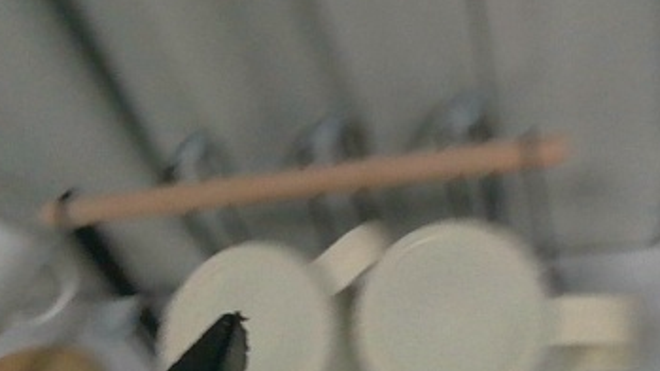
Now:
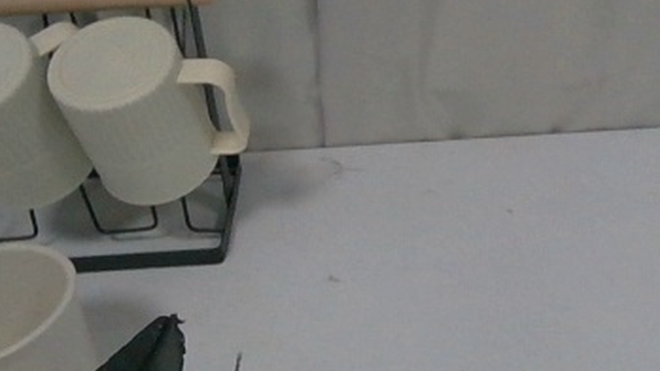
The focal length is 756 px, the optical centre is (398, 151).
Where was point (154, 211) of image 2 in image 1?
out of view
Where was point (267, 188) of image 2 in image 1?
hidden
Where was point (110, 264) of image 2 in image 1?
out of view
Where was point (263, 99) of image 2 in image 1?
[589, 207]
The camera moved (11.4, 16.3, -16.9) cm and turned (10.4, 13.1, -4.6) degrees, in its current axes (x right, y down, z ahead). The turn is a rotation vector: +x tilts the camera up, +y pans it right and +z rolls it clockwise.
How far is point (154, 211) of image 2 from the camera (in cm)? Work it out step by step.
In image 1: out of view, so can't triangulate
Depth by eye ~ 54.5 cm
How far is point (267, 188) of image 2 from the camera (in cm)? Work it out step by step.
In image 1: hidden, so can't triangulate
Depth by eye ~ 60.4 cm
